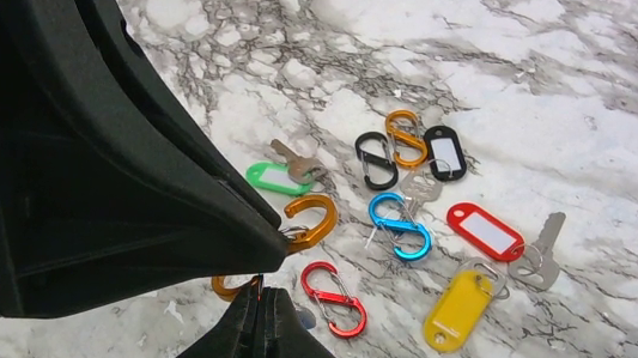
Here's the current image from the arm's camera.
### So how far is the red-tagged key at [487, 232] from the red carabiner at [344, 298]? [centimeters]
9.2

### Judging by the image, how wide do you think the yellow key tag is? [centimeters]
2.2

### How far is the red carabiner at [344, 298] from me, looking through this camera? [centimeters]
26.7

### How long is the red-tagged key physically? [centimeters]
4.8

